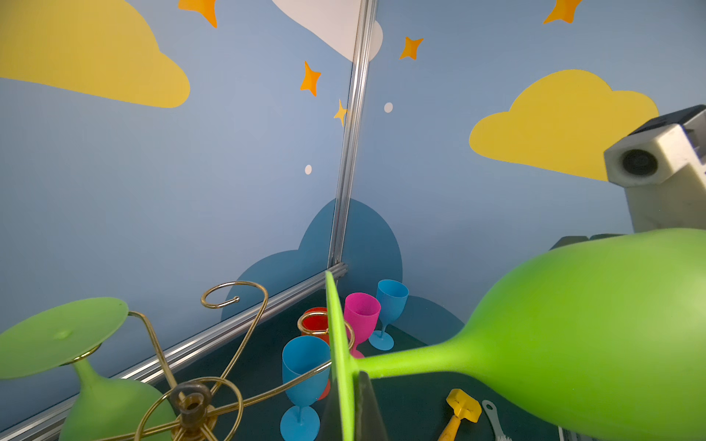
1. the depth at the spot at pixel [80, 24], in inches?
11.2
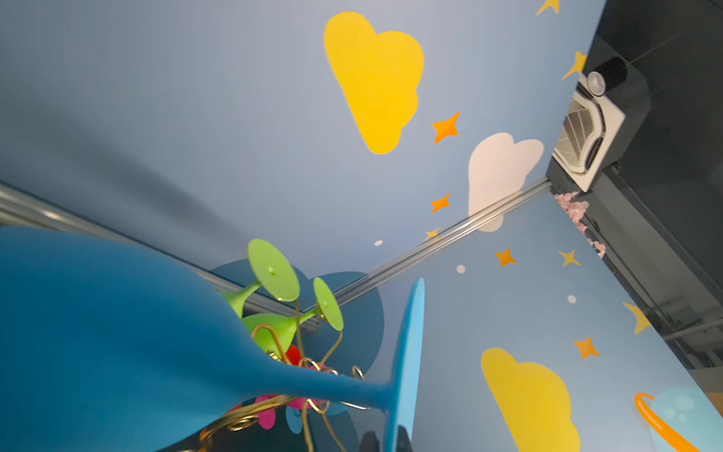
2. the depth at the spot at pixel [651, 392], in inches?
27.4
